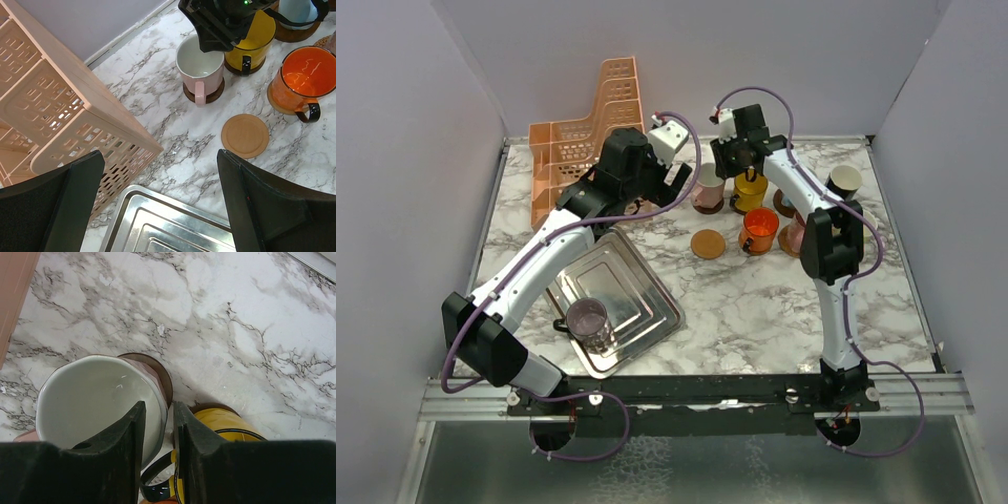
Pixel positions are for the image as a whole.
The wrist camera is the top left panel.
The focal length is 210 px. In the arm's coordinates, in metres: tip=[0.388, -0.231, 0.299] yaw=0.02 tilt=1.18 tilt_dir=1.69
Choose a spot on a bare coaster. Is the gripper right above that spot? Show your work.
Bare coaster: at (244, 136)
Going straight down, the gripper lands at: (195, 177)
Offset right in the picture ≈ 0.101 m
Offset up in the picture ≈ 0.077 m
Picture right, in the arm's axes = (cos(yaw), sin(yaw)) = (cos(0.02), sin(0.02)) = (1.000, 0.020)
Picture up, in the arm's axes = (-sin(yaw), cos(yaw)) = (-0.020, 1.000)
Move = offset right · picture right + offset up · picture up = 0.101 · (1.000, 0.020) + 0.077 · (-0.020, 1.000) = (0.099, 0.079) m
Goal = tip + move = (0.388, -0.231) + (0.099, 0.079) = (0.487, -0.152) m
Length of the move = √(0.099² + 0.079²) = 0.127 m
Lined up (within 0.02 m)? 0.127 ≥ 0.02, so no
